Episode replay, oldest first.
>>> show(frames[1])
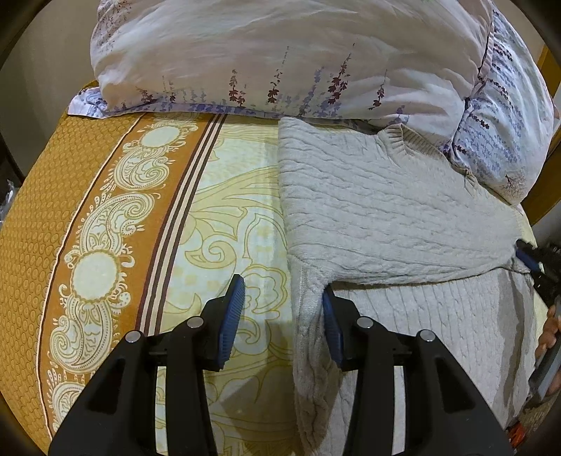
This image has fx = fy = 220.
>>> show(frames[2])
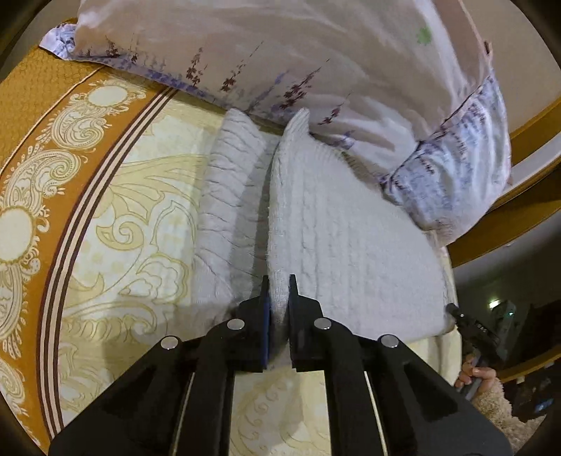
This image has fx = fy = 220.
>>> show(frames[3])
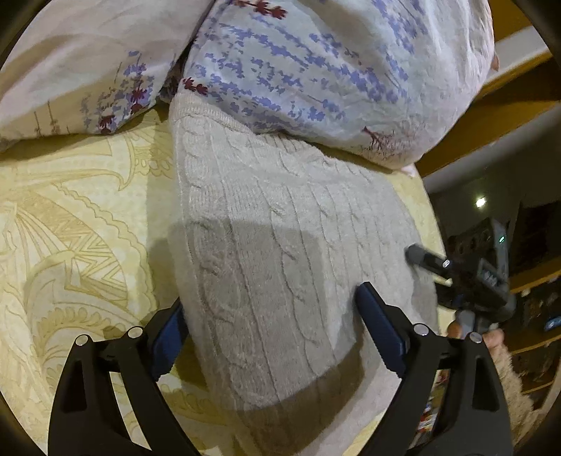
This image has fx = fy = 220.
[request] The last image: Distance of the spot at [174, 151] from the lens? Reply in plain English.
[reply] About 9.0 centimetres.
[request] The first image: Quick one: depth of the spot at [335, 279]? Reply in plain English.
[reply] I'd estimate 11.6 centimetres.
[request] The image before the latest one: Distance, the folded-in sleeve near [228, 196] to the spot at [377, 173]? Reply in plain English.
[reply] roughly 24.0 centimetres
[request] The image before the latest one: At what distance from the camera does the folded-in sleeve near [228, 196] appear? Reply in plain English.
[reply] It's roughly 14.0 centimetres from the lens.
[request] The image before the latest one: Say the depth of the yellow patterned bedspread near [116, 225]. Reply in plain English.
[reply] 10.2 centimetres from the camera.
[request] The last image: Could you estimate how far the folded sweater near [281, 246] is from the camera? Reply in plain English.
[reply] That's 9.6 centimetres.
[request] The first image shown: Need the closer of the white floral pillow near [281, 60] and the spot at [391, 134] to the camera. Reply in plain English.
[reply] Should be the white floral pillow near [281, 60].
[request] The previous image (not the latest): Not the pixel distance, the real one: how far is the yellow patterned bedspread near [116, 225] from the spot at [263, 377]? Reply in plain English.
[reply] Roughly 13.0 centimetres.
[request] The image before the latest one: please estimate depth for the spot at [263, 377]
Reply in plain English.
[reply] Looks like 11.3 centimetres.
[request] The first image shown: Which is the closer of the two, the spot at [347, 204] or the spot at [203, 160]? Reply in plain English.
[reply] Closer: the spot at [347, 204]
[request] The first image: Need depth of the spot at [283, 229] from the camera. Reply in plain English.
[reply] It's roughly 14.8 centimetres from the lens.
